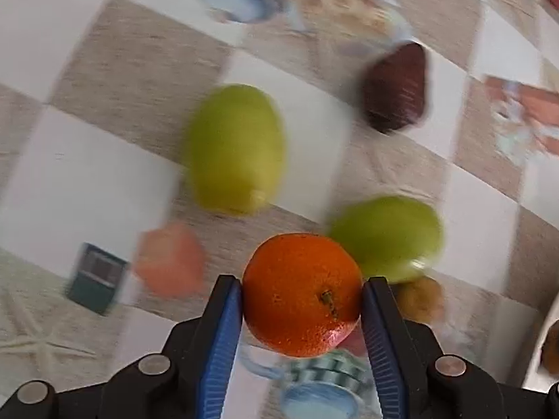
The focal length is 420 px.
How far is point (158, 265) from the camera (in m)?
0.154
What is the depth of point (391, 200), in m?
0.165
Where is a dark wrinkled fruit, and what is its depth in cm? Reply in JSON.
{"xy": [396, 84], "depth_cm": 17.5}
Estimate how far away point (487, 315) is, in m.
0.215
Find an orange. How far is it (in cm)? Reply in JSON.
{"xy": [298, 285], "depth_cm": 11.1}
